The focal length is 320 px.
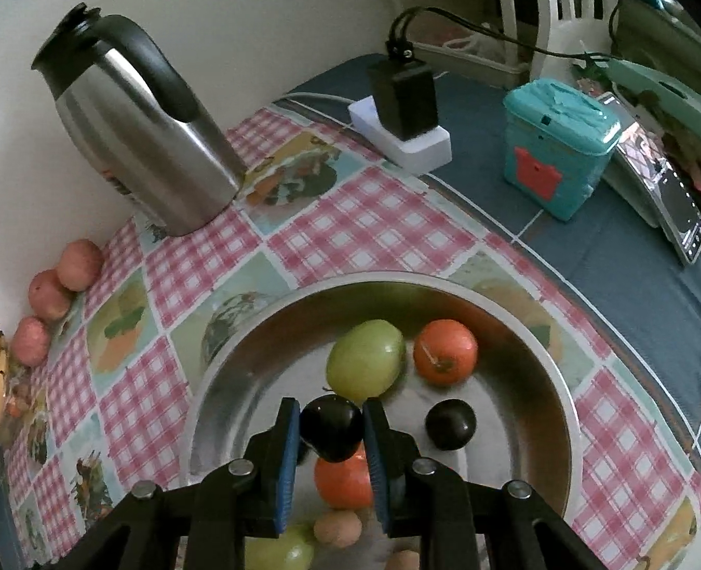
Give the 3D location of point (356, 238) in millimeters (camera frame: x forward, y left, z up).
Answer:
(252, -5, 37)

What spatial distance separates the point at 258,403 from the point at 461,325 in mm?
142

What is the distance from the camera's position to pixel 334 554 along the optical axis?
143 mm

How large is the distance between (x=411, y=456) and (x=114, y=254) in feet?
1.499

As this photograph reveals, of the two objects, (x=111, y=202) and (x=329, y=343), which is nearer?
(x=329, y=343)

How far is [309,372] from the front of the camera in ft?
0.673

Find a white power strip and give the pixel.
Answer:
[427,152]

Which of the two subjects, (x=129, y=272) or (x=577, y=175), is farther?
(x=129, y=272)

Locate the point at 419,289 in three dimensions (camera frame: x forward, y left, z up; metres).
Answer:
(0.184, -0.041, -0.002)

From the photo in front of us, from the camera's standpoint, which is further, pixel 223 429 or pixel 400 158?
pixel 400 158

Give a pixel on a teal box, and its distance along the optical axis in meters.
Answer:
(557, 145), 0.166 meters

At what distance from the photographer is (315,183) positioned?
295mm

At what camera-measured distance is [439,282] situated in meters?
0.180

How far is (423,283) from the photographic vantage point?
7.19 inches

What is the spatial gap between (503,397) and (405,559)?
0.109 m

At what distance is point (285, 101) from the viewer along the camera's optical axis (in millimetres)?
410

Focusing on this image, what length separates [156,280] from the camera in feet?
0.973

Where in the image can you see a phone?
[677,213]

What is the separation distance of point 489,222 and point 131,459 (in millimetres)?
369

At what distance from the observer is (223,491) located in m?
0.058

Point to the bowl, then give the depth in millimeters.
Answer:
[557, 379], 135 millimeters

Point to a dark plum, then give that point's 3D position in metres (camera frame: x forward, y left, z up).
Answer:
(332,427), at (0.103, 0.006, -0.050)
